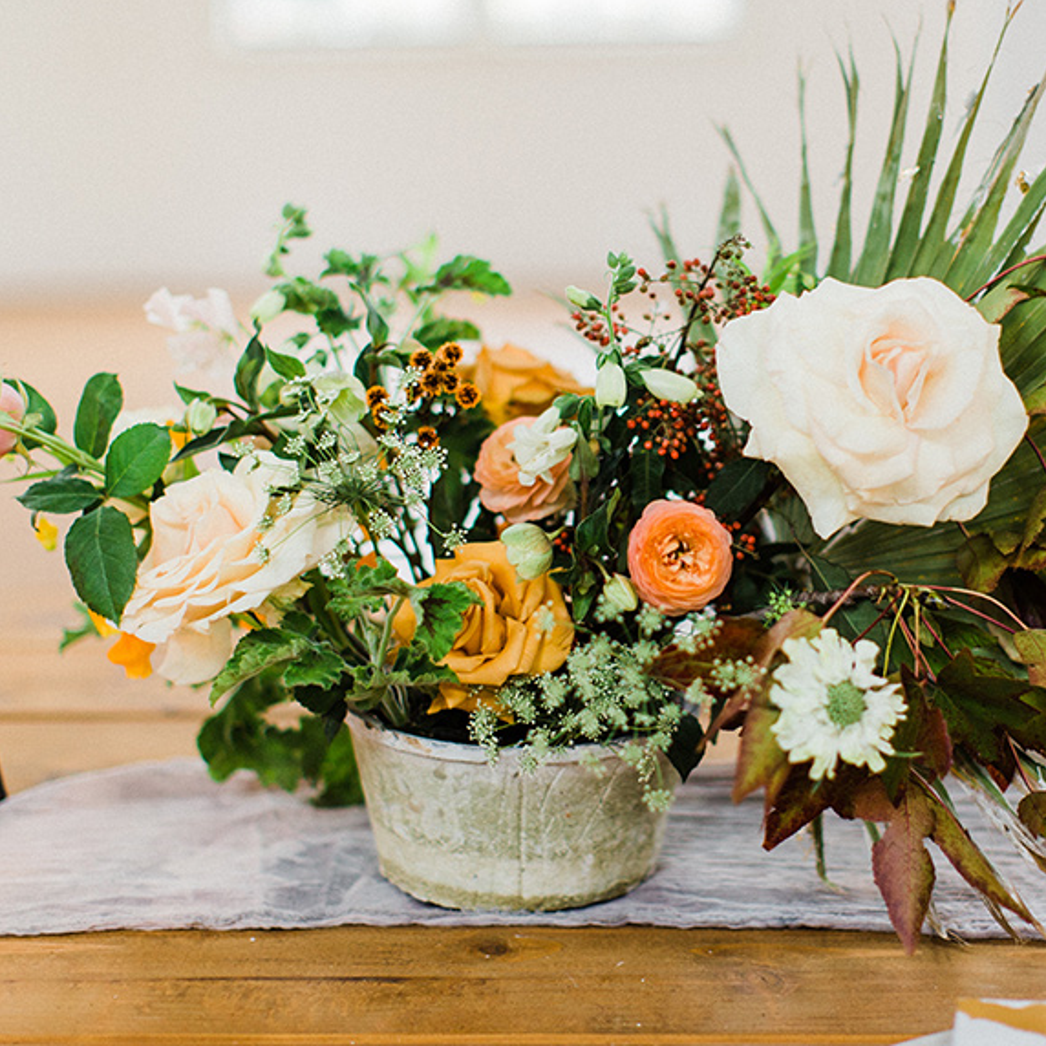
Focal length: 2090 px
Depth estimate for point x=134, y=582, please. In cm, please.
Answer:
About 89.6 cm.
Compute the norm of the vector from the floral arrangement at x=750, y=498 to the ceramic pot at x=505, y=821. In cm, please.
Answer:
About 18.4 cm, straight-line.
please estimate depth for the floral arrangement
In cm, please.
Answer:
Approximately 91.7 cm.
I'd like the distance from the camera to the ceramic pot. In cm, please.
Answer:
Estimated at 93.9 cm.
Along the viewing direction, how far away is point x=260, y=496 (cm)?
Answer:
Depth: 89.9 cm.
